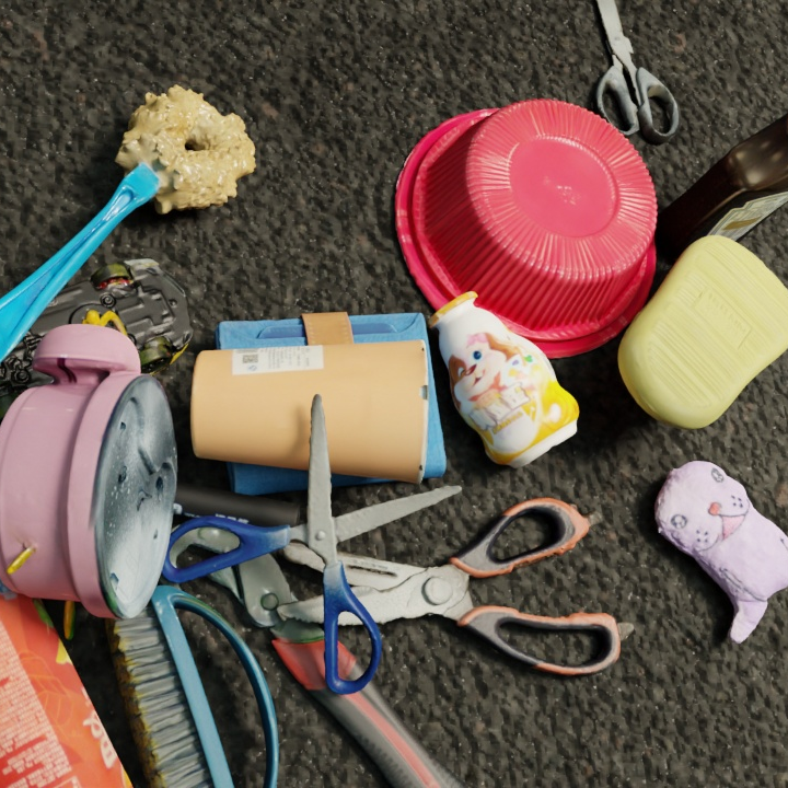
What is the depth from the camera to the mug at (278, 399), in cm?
54.3
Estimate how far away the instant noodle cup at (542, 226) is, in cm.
66.8
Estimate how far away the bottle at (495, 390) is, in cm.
62.0
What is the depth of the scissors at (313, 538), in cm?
52.6
